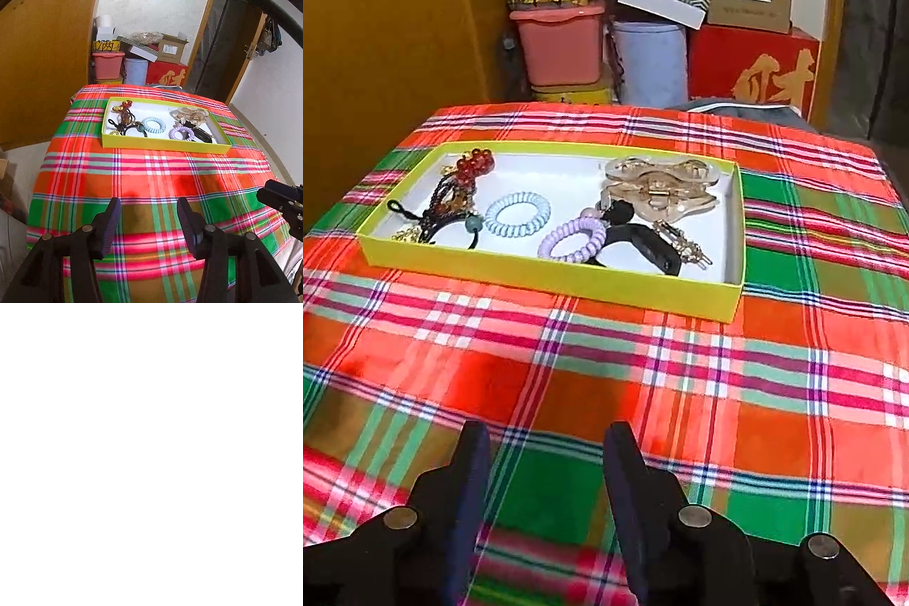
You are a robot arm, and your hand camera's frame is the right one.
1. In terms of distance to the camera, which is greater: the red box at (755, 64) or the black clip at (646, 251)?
red box
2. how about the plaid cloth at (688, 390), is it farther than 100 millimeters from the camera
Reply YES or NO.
YES
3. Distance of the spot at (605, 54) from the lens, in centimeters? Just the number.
100.9
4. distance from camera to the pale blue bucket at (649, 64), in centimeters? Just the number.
98.7
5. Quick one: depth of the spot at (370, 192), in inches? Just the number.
15.3
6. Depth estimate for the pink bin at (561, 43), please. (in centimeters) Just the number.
89.9
